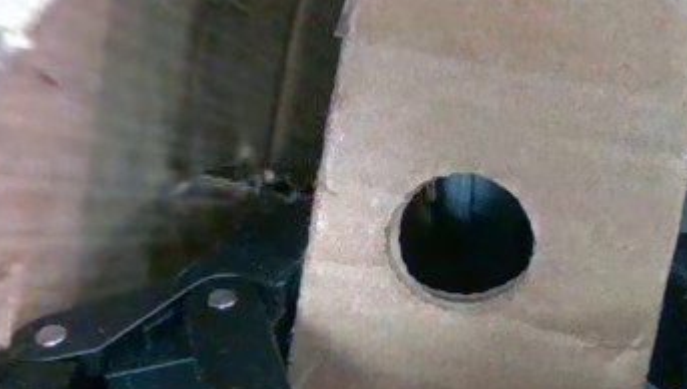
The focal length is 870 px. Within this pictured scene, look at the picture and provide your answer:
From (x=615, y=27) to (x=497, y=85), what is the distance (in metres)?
0.02

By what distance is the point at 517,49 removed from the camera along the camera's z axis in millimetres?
121

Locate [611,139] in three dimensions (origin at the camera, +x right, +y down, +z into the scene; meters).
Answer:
(0.038, -0.008, 0.121)

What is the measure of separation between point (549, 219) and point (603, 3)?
0.03 m

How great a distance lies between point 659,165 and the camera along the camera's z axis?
0.12m

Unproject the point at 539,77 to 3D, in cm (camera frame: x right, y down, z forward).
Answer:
(2.8, -1.7, 12.1)

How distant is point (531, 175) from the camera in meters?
0.12

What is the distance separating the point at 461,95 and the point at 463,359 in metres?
0.04

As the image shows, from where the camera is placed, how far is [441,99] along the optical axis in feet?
0.41

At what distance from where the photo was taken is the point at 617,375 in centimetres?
12.5

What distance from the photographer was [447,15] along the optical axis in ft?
0.40

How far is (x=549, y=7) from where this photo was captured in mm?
120

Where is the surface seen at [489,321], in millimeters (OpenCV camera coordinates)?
(22, 19, 127)

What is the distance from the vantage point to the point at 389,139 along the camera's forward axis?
126 millimetres

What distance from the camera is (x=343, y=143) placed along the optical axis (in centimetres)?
12.8
